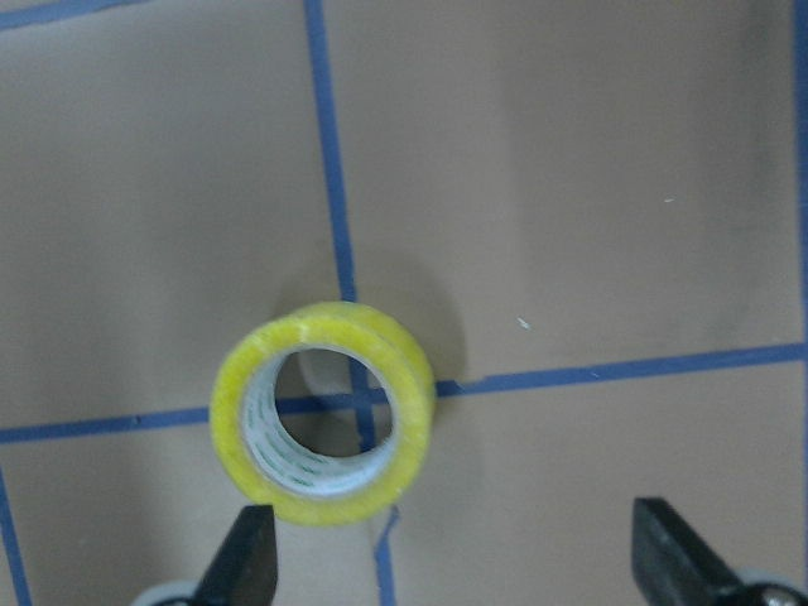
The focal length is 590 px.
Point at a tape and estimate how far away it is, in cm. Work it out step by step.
Pixel: (312, 489)
Endpoints: (211, 413), (432, 413)
Size in the image = 432 - 211 = 221 px
Physical size ≈ 11.1 cm
Depth = focal length * physical size / size in the image = 590 * 11.1 / 221 = 29.6 cm
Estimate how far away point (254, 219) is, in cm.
32.8
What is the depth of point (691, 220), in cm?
30.8
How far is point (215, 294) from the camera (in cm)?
33.7
